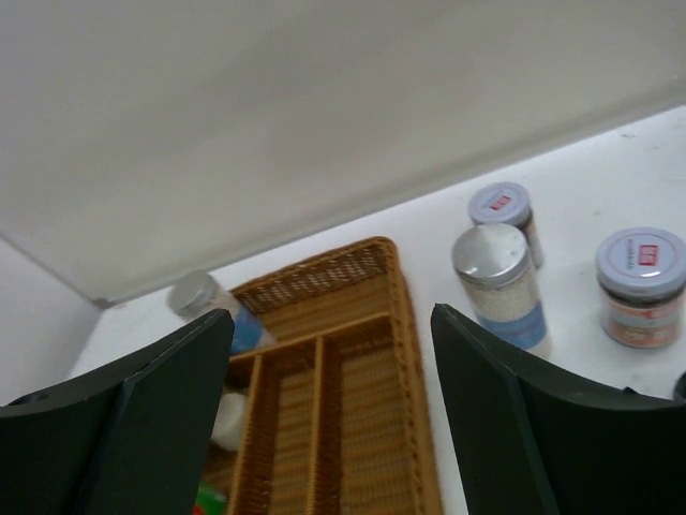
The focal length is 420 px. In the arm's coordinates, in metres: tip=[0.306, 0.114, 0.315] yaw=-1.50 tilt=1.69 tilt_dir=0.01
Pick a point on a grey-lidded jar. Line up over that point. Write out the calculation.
Grey-lidded jar: at (640, 283)
Spot straight below the gripper: below the image
Error right in the image ≈ 0.150 m
Error up in the image ≈ 0.123 m
Image right, in the arm's axes = (cos(yaw), sin(yaw)) = (cos(-1.50), sin(-1.50)) = (0.071, -0.997)
Image up, in the arm's axes = (-sin(yaw), cos(yaw)) = (0.997, 0.071)
Move = error right · image right + error up · image up = 0.150 · (0.071, -0.997) + 0.123 · (0.997, 0.071) = (0.133, -0.141) m
New position = tip + move = (0.306, 0.114) + (0.133, -0.141) = (0.439, -0.027) m
Distance to move = √(0.133² + (-0.141)²) = 0.194 m
Lined up already (within 0.02 m)? 0.194 ≥ 0.02, so no
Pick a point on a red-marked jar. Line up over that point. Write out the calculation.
Red-marked jar: at (504, 209)
Spot straight below the gripper: below the image
Error right in the image ≈ 0.085 m
Error up in the image ≈ 0.250 m
Image right, in the arm's axes = (cos(yaw), sin(yaw)) = (cos(-1.50), sin(-1.50)) = (0.071, -0.997)
Image up, in the arm's axes = (-sin(yaw), cos(yaw)) = (0.997, 0.071)
Move = error right · image right + error up · image up = 0.085 · (0.071, -0.997) + 0.250 · (0.997, 0.071) = (0.255, -0.067) m
New position = tip + move = (0.306, 0.114) + (0.255, -0.067) = (0.561, 0.047) m
Distance to move = √(0.255² + (-0.067)²) = 0.264 m
Lined up already (within 0.02 m)? 0.264 ≥ 0.02, so no
